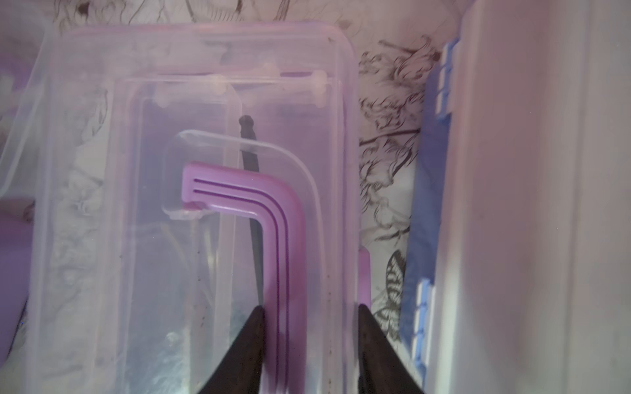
[request] Along the viewing direction, how far away is point x=571, y=118? Roughly is fine. Don't use digits.
[reply] Eight centimetres.
[request] camera to point x=140, y=16 distance pls
Roughly is fine. Don't use digits.
[reply] Twenty-two centimetres.
[request] From where this photo was taken, how far away is point x=77, y=167? Roughly is fine. Don't use digits.
[reply] Twenty-two centimetres.
[request] Is the distance from the camera to point x=363, y=352 smaller than the distance from the camera to point x=93, y=142?
[reply] Yes.
[request] How far into the scene is point x=414, y=44, counting from the camera? Roughly is fine. Don't use digits.
[reply] Twenty-two centimetres.
